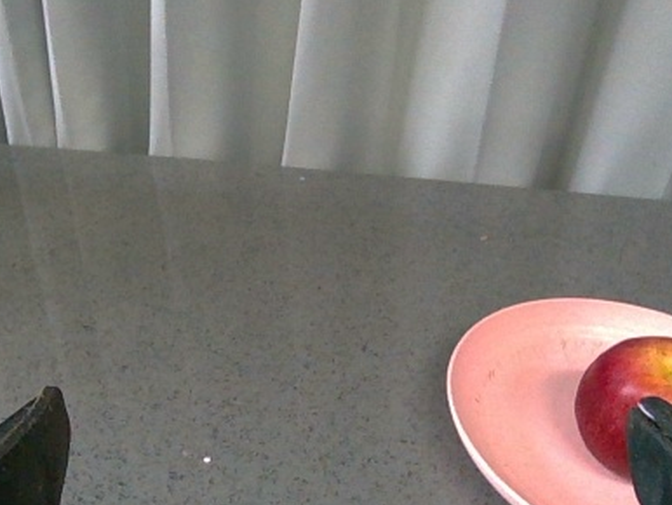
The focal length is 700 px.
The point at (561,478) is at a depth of 15.8 inches.
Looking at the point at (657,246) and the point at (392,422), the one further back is the point at (657,246).
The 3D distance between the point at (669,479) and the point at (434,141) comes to 26.2 inches.
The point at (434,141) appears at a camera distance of 29.1 inches.
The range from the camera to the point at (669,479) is 3.7 inches.
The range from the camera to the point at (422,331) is 20.4 inches.
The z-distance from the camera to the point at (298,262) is 23.5 inches.
